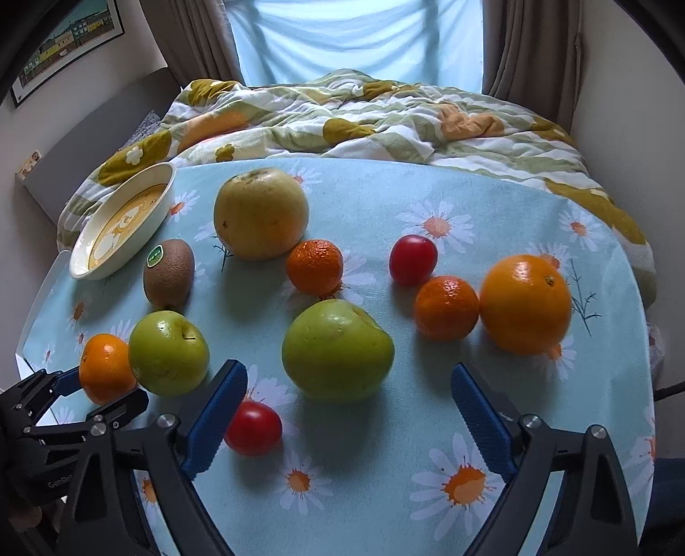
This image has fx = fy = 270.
The rumpled floral quilt at column 368, row 118 is how far from the camera?

~73.2cm

The green apple at column 337, row 349 is how far from the camera?

~11.0cm

The surface at column 356, row 377 is how far from the camera?

~11.0cm

The red cherry tomato at column 253, row 428 is how far from the camera?

~11.2cm

The surface at column 552, row 391 is how far from the camera?

~11.7cm

The surface at column 575, row 317 is how far from the camera?

~13.9cm

Is the surface at column 412, row 240 at a shallower depth than the surface at column 542, row 148? (yes/no)

Yes

